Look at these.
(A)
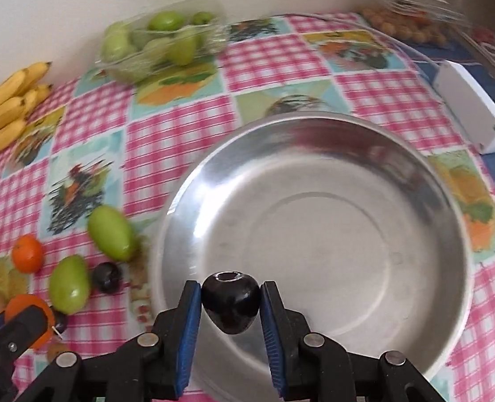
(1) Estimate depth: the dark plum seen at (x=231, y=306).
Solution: around 10.9 cm
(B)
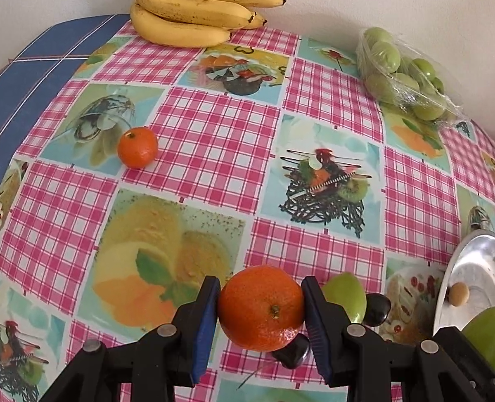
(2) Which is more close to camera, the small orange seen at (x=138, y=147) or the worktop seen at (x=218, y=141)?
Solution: the small orange
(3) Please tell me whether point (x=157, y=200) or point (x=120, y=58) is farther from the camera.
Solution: point (x=120, y=58)
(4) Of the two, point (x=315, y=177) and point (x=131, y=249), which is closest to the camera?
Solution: point (x=131, y=249)
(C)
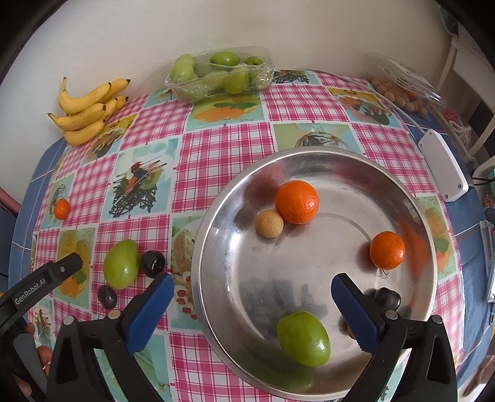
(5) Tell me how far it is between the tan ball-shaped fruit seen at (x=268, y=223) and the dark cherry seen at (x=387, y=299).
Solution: around 13.0 cm
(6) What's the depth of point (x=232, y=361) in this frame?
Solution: around 10.9 cm
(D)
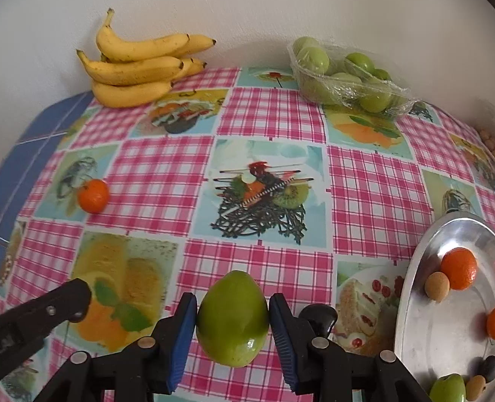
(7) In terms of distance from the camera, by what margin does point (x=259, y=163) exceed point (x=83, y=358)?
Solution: around 18.2 cm
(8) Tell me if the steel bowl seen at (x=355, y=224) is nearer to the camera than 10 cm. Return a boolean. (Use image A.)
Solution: false
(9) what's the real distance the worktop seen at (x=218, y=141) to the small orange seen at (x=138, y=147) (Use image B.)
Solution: around 7.5 cm
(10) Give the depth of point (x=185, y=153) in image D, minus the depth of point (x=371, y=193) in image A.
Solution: 3.4 cm
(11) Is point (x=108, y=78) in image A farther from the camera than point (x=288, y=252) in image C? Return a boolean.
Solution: true
